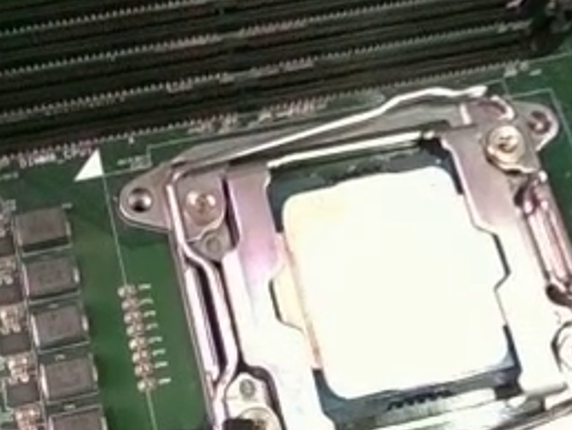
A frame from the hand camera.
what's the real distance the surface at 477,415 to the surface at 56,391
84 millimeters
Please tell me the depth of the surface at 477,415 as seen from the camera.
188 millimeters
Would the surface at 499,357 be more than 100 millimeters from the camera in this shot?
Yes
depth of the surface at 167,18
199 millimeters
Distance of the surface at 96,191 from the lens?
188 millimeters
If I'm looking through this camera, how far away is the surface at 378,402?
183 millimeters
What distance is the surface at 422,417 from the camera at?
185 millimeters
Looking at this photo, what's the depth of the surface at 56,391?
170 millimeters
